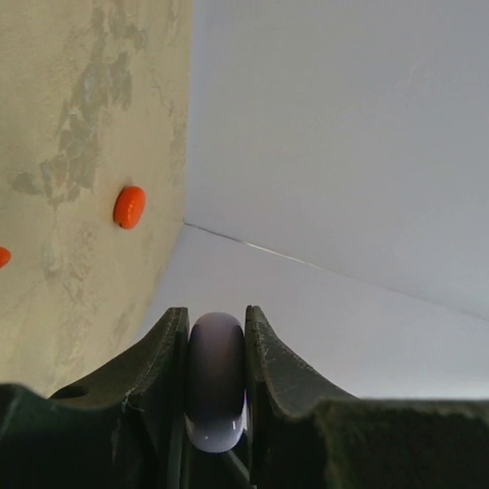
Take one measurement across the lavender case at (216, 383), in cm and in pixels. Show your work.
Actual size ≈ 4.1 cm
Edges: (216, 312), (216, 451)
Size in pixels = 451 − 312 = 139 px
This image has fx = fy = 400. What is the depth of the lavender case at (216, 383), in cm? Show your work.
Distance = focal length × actual size ÷ size in pixels = 400 × 4.1 ÷ 139 = 11.8 cm
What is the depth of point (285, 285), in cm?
91.3
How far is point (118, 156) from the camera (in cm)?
38.9
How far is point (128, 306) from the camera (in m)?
0.635
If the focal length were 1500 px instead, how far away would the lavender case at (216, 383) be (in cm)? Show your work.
Distance = focal length × actual size ÷ size in pixels = 1500 × 4.1 ÷ 139 = 44.2 cm
